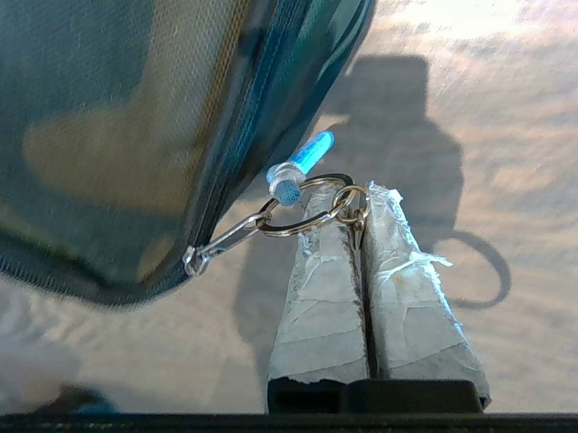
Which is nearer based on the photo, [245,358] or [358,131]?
[358,131]

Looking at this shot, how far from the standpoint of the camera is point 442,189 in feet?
0.853

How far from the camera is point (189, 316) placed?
1.242ft

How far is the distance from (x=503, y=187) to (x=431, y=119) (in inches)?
2.66

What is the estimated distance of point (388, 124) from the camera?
9.86 inches

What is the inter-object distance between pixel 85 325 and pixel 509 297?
40.9cm

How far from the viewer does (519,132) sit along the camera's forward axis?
23.2cm

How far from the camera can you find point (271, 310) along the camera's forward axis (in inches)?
13.77

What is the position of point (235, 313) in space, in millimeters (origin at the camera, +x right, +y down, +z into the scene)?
(-49, 90, 362)

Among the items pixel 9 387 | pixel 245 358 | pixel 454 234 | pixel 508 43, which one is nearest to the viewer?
pixel 508 43

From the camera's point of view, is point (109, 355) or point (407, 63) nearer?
point (407, 63)

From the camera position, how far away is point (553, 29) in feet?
0.667

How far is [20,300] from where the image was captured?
42.8cm

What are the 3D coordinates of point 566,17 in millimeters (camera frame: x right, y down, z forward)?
(151, -109, 199)

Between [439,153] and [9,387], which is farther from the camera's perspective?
[9,387]

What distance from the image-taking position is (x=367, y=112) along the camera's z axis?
0.251 m

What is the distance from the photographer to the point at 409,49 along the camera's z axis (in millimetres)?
227

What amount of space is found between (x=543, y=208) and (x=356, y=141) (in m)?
0.135

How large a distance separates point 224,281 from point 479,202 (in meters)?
0.217

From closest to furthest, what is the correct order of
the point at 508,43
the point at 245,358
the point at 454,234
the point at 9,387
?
1. the point at 508,43
2. the point at 454,234
3. the point at 245,358
4. the point at 9,387

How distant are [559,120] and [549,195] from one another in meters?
0.050

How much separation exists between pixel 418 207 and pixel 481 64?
0.100m

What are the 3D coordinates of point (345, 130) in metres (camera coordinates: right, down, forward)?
(0.038, -0.057, 0.258)
